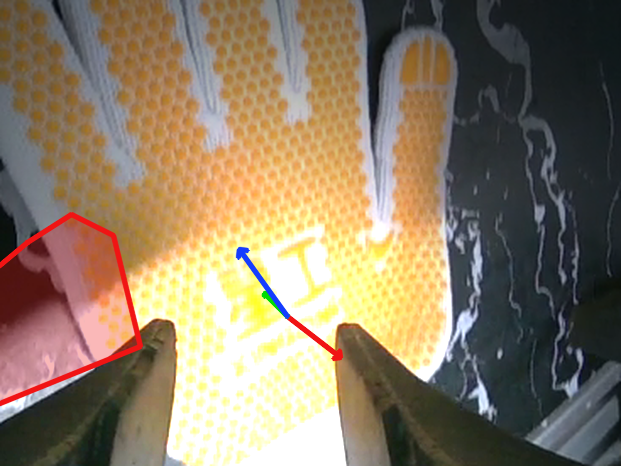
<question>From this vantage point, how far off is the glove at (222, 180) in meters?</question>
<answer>That's 0.176 m.</answer>
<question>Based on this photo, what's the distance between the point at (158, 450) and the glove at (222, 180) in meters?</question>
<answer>0.080 m</answer>
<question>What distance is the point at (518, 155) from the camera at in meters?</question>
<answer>0.263 m from the camera.</answer>
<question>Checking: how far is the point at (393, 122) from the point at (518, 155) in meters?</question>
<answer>roughly 0.075 m</answer>
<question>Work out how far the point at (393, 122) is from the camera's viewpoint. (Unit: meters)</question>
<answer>I'd say 0.211 m.</answer>
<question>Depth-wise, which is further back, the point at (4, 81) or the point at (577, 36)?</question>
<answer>The point at (577, 36) is more distant.</answer>
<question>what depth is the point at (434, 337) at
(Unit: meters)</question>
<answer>Around 0.228 m.</answer>
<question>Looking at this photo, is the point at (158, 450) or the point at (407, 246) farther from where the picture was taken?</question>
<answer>I think the point at (407, 246).</answer>
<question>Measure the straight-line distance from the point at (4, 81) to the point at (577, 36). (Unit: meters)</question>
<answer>It's about 0.221 m.</answer>
